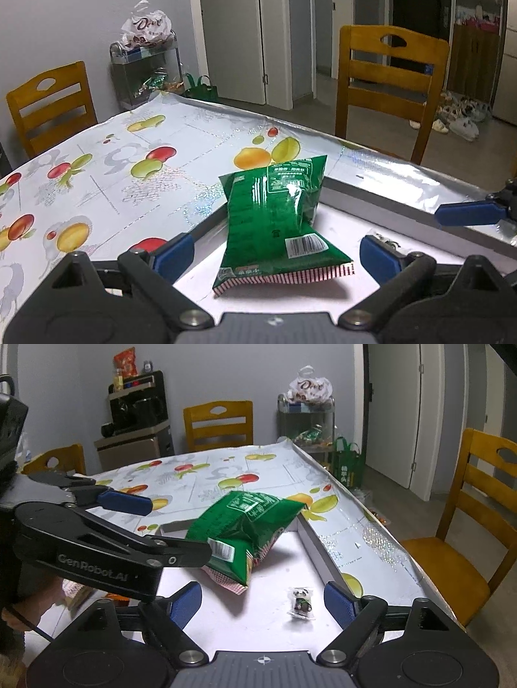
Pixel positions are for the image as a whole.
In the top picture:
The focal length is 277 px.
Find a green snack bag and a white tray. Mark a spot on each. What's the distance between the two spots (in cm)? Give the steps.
Green snack bag: pixel (282, 219), depth ≈ 20.6 cm
White tray: pixel (446, 237), depth ≈ 23.0 cm
Offset across the image ≈ 16.7 cm
Depth offset = 23.0 - 20.6 = 2.4 cm
Straight-line distance = √(offset across the image² + depth offset²) = √(16.7² + 2.4²) = 16.9 cm
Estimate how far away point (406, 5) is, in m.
2.928
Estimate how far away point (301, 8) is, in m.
2.156
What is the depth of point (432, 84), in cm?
82.5
